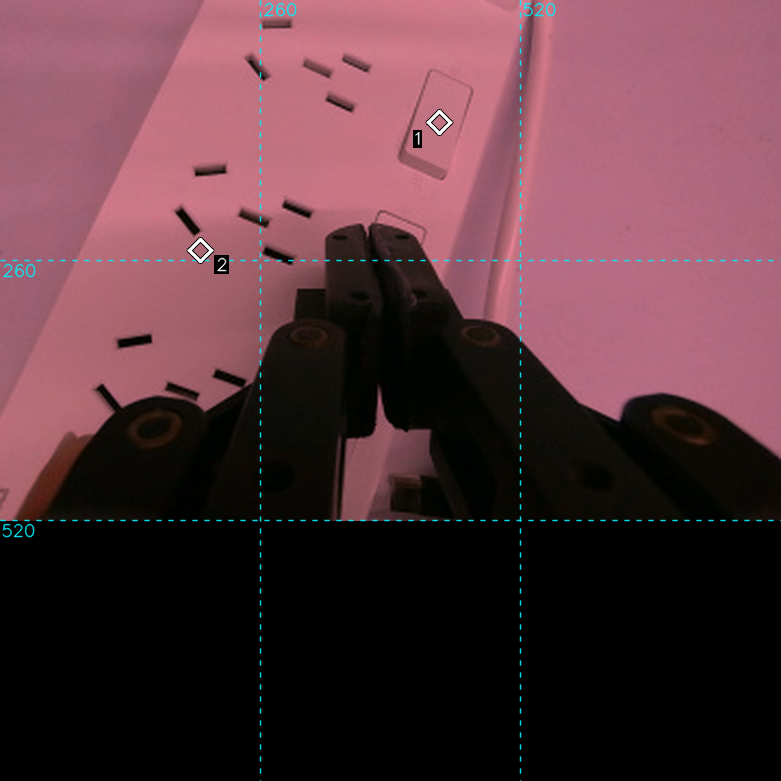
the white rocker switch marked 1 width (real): 14 millimetres
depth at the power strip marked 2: 112 millimetres
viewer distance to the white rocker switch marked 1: 128 millimetres
